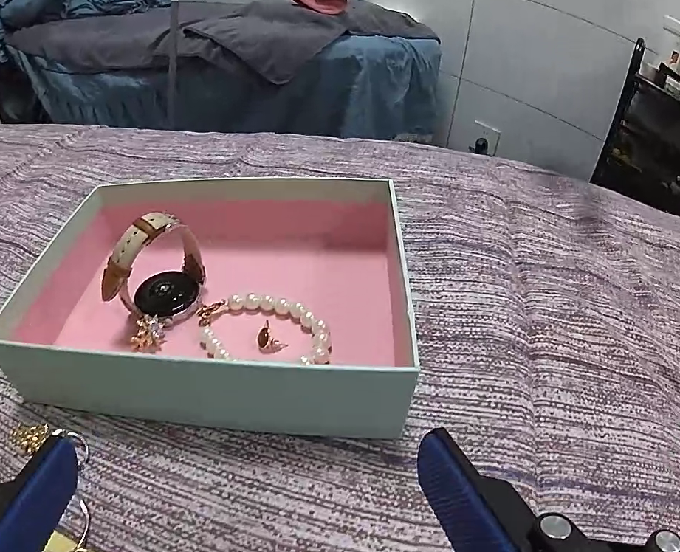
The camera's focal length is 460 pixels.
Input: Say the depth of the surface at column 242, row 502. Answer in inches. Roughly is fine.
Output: 6 in
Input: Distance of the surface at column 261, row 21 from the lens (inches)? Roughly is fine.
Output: 32 in
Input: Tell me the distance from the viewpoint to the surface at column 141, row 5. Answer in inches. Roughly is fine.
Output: 54 in
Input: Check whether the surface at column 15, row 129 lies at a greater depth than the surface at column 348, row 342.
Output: Yes
